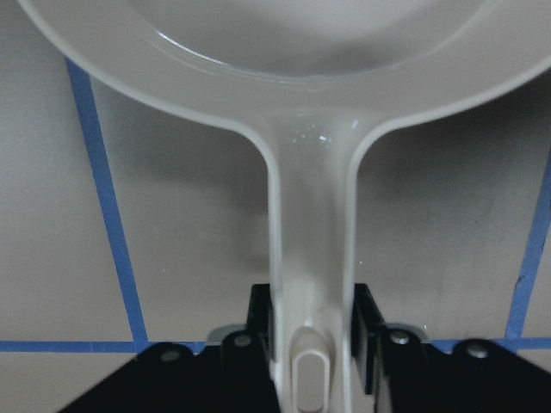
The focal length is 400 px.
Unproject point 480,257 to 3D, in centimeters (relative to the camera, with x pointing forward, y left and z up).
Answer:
(22.9, -11.3, -3.0)

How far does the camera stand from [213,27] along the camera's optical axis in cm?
18.0

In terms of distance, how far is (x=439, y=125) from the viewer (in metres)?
0.199

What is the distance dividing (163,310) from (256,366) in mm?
171

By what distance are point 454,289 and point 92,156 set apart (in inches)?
8.53

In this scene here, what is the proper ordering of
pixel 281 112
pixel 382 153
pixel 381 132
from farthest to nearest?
1. pixel 382 153
2. pixel 281 112
3. pixel 381 132

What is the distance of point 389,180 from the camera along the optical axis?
21.1 cm

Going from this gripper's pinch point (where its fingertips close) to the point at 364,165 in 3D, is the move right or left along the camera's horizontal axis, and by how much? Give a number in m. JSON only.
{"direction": "right", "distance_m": 0.031}

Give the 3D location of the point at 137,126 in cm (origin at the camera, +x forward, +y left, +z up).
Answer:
(20.4, 7.3, 4.0)

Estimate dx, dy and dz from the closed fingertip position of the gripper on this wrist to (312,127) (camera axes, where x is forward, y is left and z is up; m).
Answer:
(0.002, -0.001, 0.070)

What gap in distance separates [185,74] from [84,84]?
58mm

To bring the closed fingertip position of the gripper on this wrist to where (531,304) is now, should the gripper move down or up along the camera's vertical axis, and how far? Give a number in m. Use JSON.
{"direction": "down", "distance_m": 0.021}

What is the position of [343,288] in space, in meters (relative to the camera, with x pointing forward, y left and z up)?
(0.155, -0.023, -0.032)

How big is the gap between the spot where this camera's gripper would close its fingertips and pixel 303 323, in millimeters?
12

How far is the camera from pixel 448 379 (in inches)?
3.63

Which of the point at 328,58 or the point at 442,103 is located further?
the point at 328,58

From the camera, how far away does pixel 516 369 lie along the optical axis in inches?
3.76

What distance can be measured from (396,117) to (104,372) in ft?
0.836

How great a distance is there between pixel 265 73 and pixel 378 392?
0.142 metres

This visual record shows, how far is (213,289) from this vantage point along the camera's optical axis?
243mm

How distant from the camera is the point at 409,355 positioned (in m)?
0.101

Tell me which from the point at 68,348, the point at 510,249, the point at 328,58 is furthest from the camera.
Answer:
the point at 68,348

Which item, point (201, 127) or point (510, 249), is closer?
point (201, 127)

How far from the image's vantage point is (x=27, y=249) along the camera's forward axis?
0.772 feet

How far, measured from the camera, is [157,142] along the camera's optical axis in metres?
0.207

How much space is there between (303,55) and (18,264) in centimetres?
20.5
